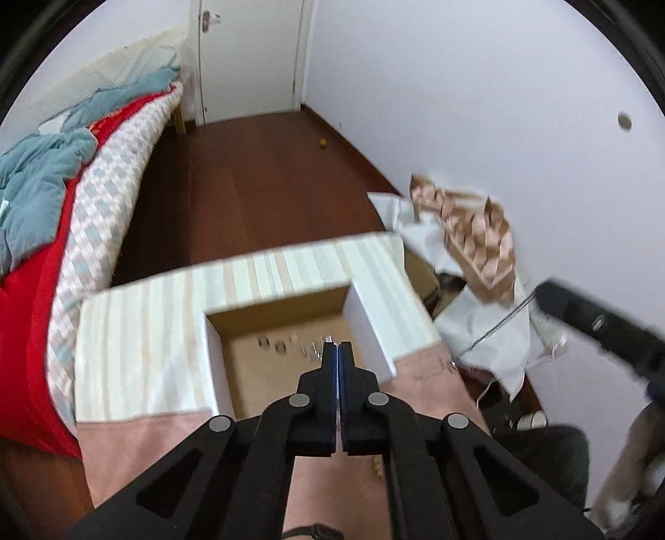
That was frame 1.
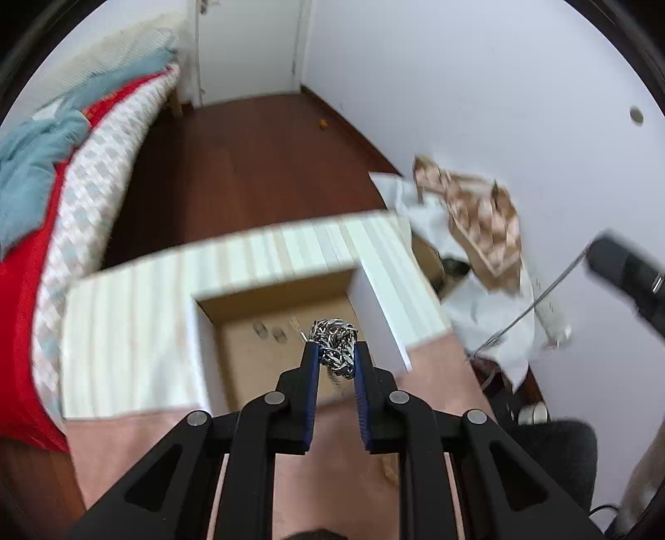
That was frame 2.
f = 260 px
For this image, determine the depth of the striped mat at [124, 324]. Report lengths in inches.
Maybe 9.8 inches.
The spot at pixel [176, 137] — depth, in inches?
About 49.0 inches from the camera.
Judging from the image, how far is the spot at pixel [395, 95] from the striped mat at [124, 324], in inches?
It's about 50.5 inches.
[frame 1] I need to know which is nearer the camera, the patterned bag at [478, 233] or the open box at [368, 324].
The open box, it seems.
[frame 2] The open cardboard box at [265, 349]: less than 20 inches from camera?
yes
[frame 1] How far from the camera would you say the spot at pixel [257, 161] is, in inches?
I'd estimate 53.3 inches.
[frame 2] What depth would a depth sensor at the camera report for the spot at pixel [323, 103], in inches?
Approximately 61.7 inches.
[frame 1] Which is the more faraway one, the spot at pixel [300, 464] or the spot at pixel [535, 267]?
Farther: the spot at pixel [535, 267]
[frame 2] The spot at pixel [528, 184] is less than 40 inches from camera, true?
yes
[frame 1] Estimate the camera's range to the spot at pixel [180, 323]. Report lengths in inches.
Somewhere near 12.0 inches.
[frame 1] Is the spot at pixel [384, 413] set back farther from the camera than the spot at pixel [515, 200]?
no
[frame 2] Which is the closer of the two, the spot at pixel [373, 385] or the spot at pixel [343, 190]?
It's the spot at pixel [373, 385].
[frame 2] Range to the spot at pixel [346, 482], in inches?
That's 8.2 inches.
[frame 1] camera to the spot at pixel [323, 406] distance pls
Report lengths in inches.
It's 3.2 inches away.
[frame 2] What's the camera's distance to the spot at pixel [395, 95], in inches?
36.8 inches from the camera.
